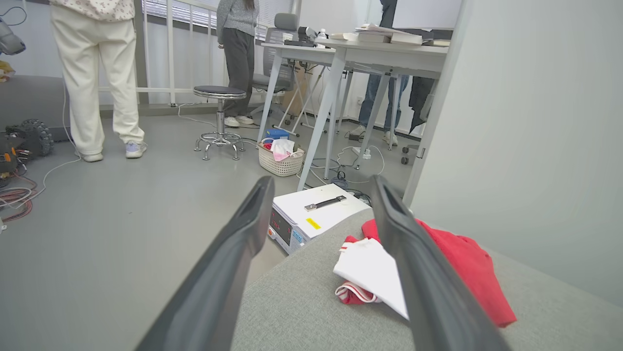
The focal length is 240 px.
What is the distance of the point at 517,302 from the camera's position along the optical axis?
0.32 m

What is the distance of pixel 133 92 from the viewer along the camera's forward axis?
1.34 meters

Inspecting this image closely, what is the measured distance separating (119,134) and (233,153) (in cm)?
70.5

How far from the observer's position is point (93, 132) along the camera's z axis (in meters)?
1.29

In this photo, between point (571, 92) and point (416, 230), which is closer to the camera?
point (416, 230)

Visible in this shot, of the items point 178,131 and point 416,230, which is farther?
point 178,131

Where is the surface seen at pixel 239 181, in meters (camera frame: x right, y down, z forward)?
(-0.414, 0.077, 1.389)

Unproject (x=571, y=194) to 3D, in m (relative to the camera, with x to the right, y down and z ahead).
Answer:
(0.606, 0.063, 0.521)

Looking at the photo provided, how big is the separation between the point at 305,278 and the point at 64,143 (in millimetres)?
2093

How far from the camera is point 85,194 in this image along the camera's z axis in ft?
3.56

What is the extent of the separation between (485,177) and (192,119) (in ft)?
8.85

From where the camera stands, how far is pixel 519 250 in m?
0.61

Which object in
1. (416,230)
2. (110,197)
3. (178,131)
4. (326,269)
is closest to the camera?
(416,230)

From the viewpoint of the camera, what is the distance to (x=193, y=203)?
44.42 inches

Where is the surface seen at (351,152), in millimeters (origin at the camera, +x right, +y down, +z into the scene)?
(380, -141, 2219)

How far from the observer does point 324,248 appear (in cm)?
41.4

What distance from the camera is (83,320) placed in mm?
577

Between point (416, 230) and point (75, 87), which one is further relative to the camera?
point (75, 87)

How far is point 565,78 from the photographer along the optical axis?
0.49 metres

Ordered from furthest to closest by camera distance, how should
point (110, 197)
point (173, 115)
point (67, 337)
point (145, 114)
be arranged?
point (173, 115)
point (145, 114)
point (110, 197)
point (67, 337)

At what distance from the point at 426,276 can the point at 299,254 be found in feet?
1.24

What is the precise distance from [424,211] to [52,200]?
5.105 feet

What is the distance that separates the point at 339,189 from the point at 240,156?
0.97 m
